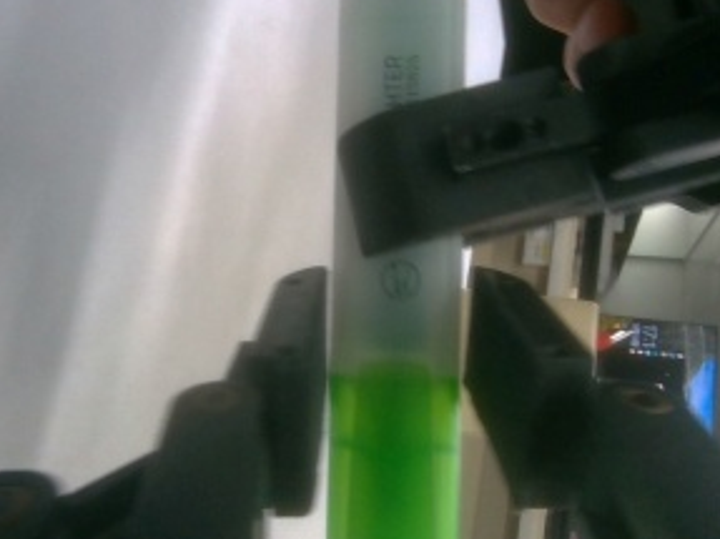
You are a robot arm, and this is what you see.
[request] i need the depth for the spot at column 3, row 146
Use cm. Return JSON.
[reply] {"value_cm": 9.8}
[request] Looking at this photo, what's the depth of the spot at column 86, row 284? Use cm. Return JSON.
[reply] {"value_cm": 11.8}
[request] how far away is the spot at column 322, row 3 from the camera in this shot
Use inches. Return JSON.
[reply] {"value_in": 8.2}
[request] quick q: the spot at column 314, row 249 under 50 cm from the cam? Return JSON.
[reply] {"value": true}
